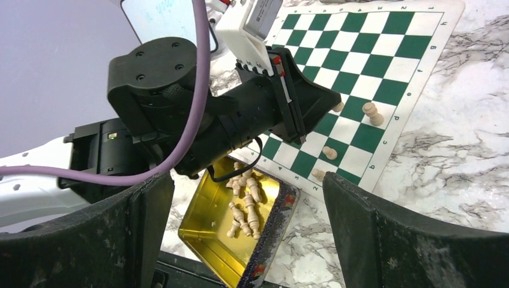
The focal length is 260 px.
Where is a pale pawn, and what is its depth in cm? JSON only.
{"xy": [237, 213], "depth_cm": 44.3}
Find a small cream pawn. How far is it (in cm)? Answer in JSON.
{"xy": [251, 184], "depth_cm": 44.5}
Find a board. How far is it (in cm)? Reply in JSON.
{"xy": [366, 46], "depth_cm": 41.8}
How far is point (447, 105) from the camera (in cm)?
32.3
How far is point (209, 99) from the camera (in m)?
0.200
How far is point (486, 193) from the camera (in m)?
0.275
